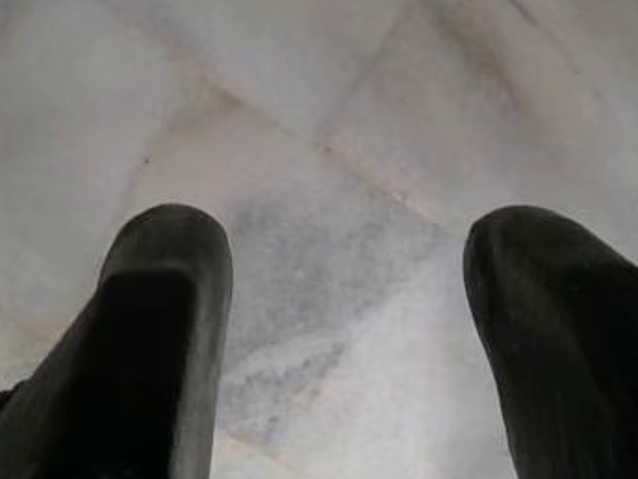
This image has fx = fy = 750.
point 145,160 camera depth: 61.0 centimetres
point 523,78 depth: 65.9 centimetres
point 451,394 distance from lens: 66.4 centimetres
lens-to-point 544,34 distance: 66.0 centimetres
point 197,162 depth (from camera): 61.7 centimetres
